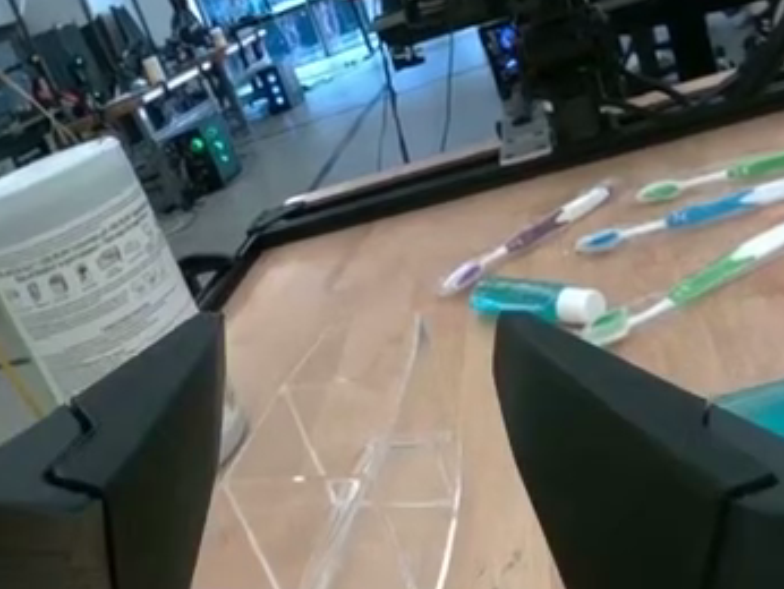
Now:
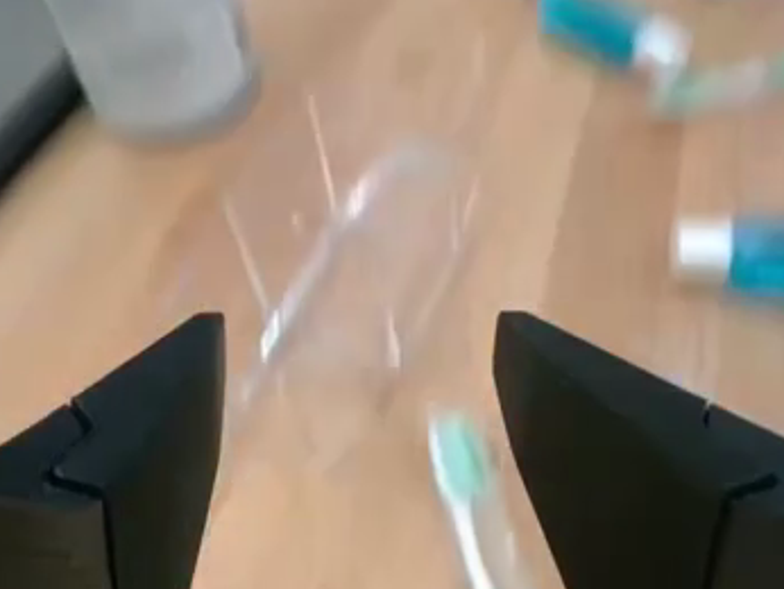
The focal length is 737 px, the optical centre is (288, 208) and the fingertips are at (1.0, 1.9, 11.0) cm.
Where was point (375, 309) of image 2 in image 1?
[395, 577]
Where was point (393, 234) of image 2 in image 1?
[396, 510]
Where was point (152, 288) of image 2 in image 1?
out of view
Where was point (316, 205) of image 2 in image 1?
[319, 503]
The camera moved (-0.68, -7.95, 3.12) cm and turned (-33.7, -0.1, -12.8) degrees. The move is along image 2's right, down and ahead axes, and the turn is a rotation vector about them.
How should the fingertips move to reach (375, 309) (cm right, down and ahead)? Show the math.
Match in image 1: (395, 577)
Lens distortion: small
Corrected for the turn = (395, 577) rotated by (33.7, 0.1, 12.8) degrees = (356, 132)
Parallax in y = 132 - 309 = -177 px
Pixels from centre = 132 - 208 = -76 px
Depth = (focal length * move down - pixels from centre * move ahead) / parallax = (737 * (-7.95) - (-76) * 3.12) / (-177) = (-5859.15 - (-237.12)) / (-177) = -5622.03 / (-177) = 31.8 cm
Right of the camera = (x - centre x) * depth / focal length = (375 - 288) * 31.8 / 737 = 3.8 cm
Down from the camera = (y - centre y) * depth / focal length = (309 - 208) * 31.8 / 737 = 4.4 cm
Offset = (right, down, depth) - fingertips = (3.8, 4.4, 31.8) - (1.0, 1.9, 11.0) = (2.8, 2.5, 20.8) cm
Between the fingers? no
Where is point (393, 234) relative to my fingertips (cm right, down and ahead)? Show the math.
Match in image 1: (396, 510)
Lens distortion: small
Corrected for the turn = (396, 510) rotated by (33.7, 0.1, 12.8) degrees = (373, 78)
Parallax in y = 78 - 234 = -156 px
Pixels from centre = 78 - 208 = -130 px
Depth = (focal length * move down - pixels from centre * move ahead) / parallax = (737 * (-7.95) - (-130) * 3.12) / (-156) = (-5859.15 - (-405.6)) / (-156) = -5453.55 / (-156) = 35.0 cm
Right of the camera = (x - centre x) * depth / focal length = (393 - 288) * 35.0 / 737 = 5.0 cm
Down from the camera = (y - centre y) * depth / focal length = (234 - 208) * 35.0 / 737 = 1.2 cm
Offset = (right, down, depth) - fingertips = (5.0, 1.2, 35.0) - (1.0, 1.9, 11.0) = (4.0, -0.7, 24.0) cm
Between the fingers? no
